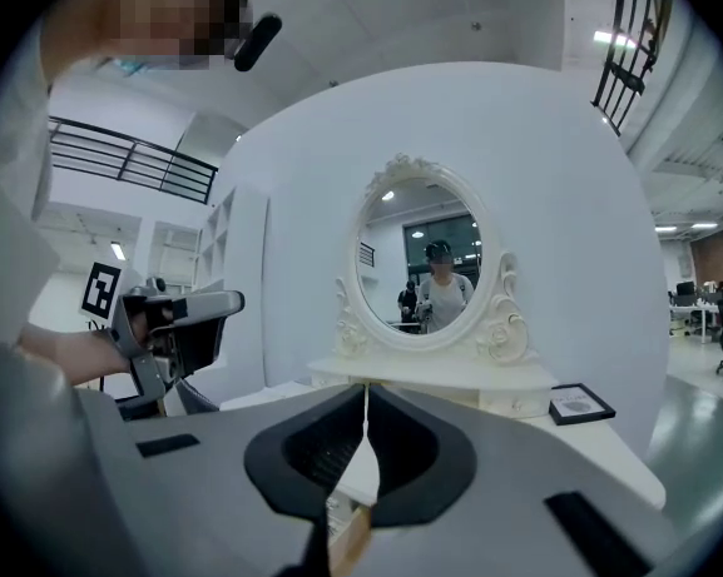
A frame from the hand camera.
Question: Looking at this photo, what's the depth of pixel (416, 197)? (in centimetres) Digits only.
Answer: 63.3

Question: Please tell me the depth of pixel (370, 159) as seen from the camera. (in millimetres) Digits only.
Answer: 739

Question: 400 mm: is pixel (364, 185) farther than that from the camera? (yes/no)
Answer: Yes

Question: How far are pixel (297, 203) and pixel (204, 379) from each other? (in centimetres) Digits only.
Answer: 109.7

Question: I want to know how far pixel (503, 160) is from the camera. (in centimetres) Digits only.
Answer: 45.8

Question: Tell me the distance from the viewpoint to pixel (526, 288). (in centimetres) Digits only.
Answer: 41.7

